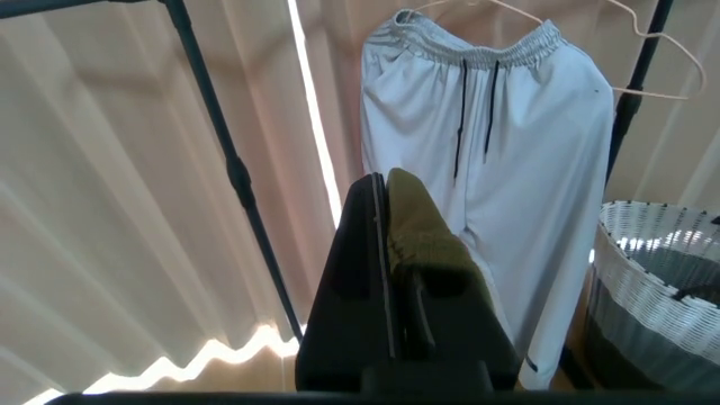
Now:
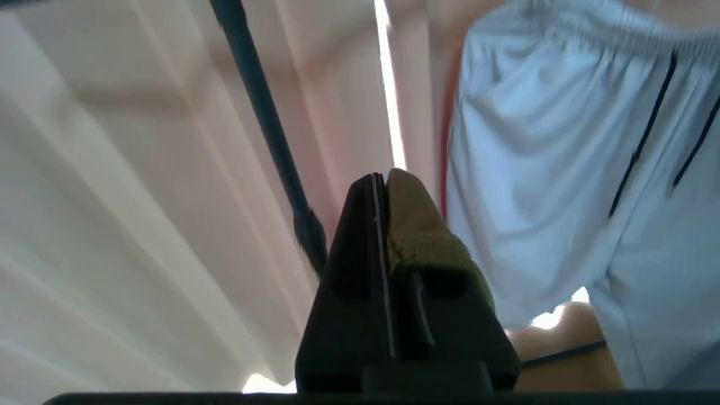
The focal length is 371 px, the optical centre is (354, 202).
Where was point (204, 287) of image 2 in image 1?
[169, 240]
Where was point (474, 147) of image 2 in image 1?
[371, 129]
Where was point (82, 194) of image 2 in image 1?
[77, 154]
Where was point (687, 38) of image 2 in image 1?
[471, 52]
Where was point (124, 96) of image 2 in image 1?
[114, 78]
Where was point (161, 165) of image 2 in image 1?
[138, 132]
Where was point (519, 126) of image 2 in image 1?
[395, 111]
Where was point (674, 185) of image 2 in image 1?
[485, 152]
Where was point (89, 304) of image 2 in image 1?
[74, 248]
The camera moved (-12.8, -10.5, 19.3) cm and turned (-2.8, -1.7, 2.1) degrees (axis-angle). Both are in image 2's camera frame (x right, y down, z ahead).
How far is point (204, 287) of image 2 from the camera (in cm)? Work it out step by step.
Match in image 1: (169, 240)
Lens distortion: small
Without the rotation = (169, 240) rotated by (2.8, 1.7, -2.1) degrees = (184, 228)
Shift in y = 228 - 287 = -59 px
Pixels from centre = 228 - 202 = 26 px
Depth = (focal length * move down - pixels from centre * move ahead) / shift = (371 * (-10.5) - 26 * 19.3) / (-59) = (-3895.5 - 501.8) / (-59) = -4397.3 / (-59) = 74.5 cm
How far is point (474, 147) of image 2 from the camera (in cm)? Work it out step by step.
Match in image 1: (371, 129)
Lens distortion: small
Without the rotation = (371, 129) rotated by (2.8, 1.7, -2.1) degrees = (379, 109)
Shift in x = 379 - 474 = -95 px
Pixels from centre = 379 - 354 = 25 px
Depth = (focal length * move right - pixels from centre * move ahead) / shift = (371 * (-12.8) - 25 * 19.3) / (-95) = (-4748.8 - 482.5) / (-95) = -5231.3 / (-95) = 55.1 cm
